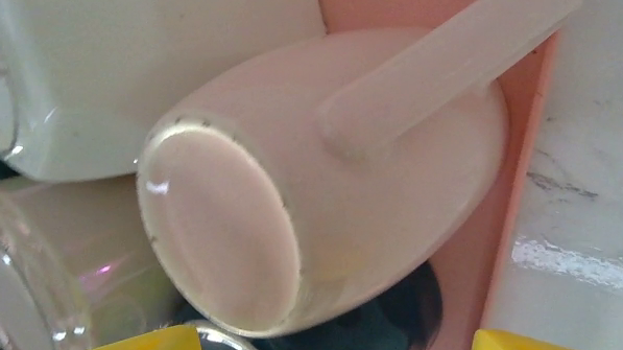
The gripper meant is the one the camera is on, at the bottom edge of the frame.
The distance from the camera to the white mug near (316,170) is 7.8 centimetres.
The horizontal and vertical correction to target the white mug near (316,170) is 0.4 centimetres to the left and 4.2 centimetres up.
